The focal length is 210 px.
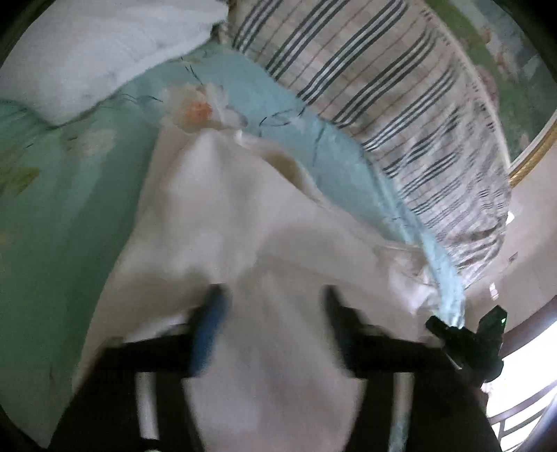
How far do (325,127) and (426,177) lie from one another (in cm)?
26.6

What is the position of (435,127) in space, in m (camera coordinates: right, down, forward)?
(0.322, -0.212, 0.300)

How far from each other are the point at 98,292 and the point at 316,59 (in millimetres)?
416

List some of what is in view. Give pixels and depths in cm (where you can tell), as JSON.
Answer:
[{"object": "plaid striped quilt", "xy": [400, 87], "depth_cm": 26.7}, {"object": "white pillow", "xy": [86, 52]}, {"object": "large white garment", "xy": [243, 223]}, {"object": "teal floral bedsheet", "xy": [52, 209]}]

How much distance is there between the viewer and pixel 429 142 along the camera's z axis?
1.075ft

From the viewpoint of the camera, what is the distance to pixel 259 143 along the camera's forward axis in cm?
21.1

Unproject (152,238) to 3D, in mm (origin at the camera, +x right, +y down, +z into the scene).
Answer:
(-73, 3, 114)

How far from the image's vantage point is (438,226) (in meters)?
0.483

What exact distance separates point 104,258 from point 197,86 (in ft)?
0.732

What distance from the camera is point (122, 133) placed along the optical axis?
5.39 inches

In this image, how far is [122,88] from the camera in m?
0.140

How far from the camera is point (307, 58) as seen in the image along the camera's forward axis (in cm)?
27.2

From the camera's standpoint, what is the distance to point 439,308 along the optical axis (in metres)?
0.413

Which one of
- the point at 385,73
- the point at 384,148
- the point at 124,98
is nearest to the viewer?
the point at 124,98

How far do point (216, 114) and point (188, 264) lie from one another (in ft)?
0.577

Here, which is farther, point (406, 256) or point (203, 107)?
point (406, 256)

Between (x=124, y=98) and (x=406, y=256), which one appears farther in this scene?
(x=406, y=256)

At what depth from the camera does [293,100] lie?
1.042 ft
